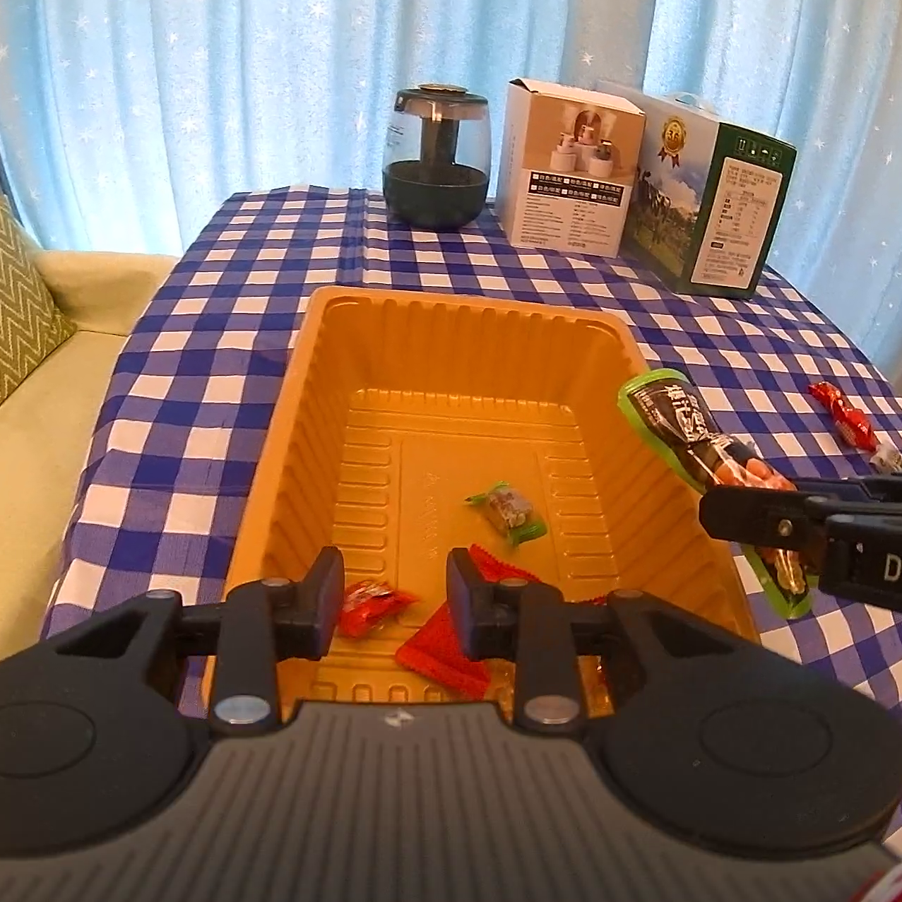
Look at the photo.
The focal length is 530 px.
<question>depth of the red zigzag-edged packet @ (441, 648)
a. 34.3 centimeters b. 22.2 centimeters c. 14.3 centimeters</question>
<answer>b</answer>
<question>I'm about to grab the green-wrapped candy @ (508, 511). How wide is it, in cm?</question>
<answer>2.4 centimeters</answer>
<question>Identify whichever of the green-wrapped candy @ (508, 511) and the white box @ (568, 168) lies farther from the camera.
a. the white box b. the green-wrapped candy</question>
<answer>a</answer>
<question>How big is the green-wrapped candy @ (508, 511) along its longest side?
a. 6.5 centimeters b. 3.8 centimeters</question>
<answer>b</answer>
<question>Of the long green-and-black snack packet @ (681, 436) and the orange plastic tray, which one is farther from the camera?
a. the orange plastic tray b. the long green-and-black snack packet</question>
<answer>a</answer>
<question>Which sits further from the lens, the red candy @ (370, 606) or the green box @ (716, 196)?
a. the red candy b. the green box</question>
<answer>b</answer>
